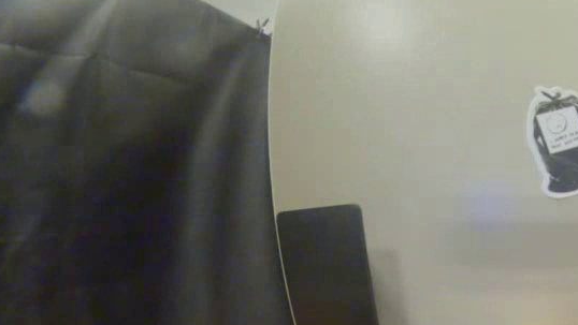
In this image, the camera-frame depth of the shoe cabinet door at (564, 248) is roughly 10 centimeters.
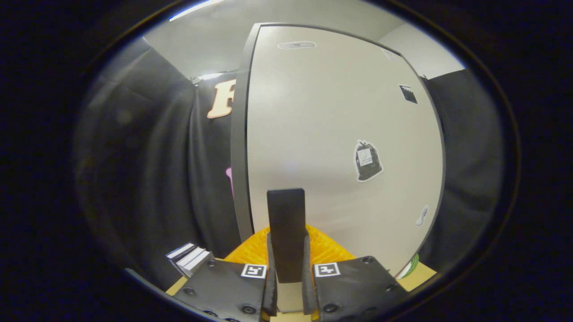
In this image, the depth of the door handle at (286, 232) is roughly 10 centimeters.
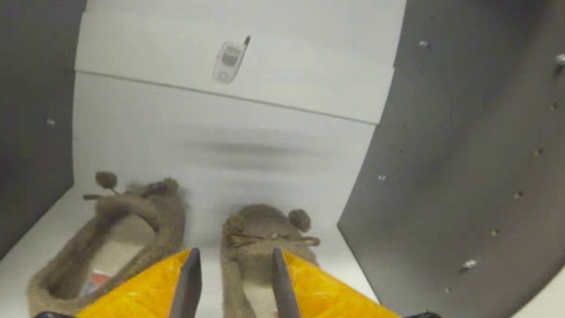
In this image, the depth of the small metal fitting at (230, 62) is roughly 29 centimeters.
